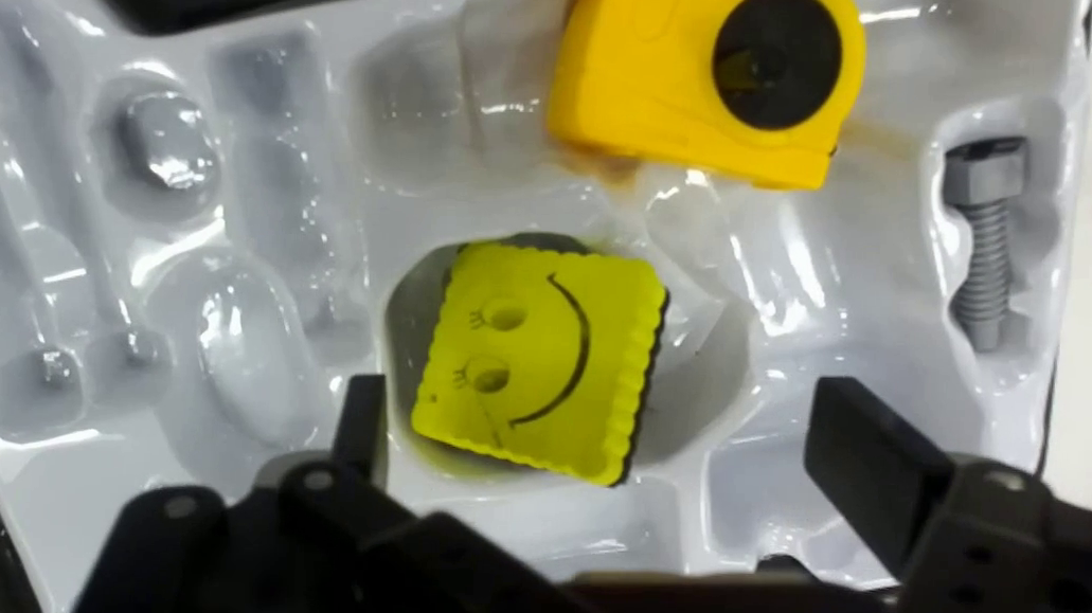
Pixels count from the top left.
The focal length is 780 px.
Prompt: How wide is the yellow block @ 529,400, so I know how far to open the claw in cm? Number only.
Response: 5.0

Prompt: I want to know how far the yellow block @ 529,400 is from the camera. Use cm. Number only.
Response: 17.6

